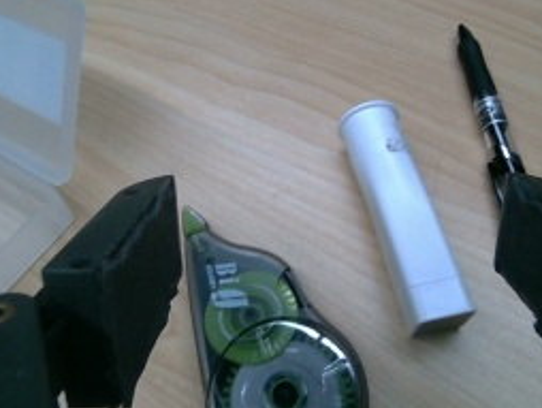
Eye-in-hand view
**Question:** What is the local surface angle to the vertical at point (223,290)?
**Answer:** 89 degrees.

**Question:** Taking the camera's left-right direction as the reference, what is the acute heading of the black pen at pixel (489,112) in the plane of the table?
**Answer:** 89 degrees.

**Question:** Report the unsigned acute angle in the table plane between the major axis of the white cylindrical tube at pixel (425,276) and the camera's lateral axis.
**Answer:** 81 degrees.

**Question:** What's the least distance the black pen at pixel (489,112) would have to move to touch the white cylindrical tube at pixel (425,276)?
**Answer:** 4 cm.

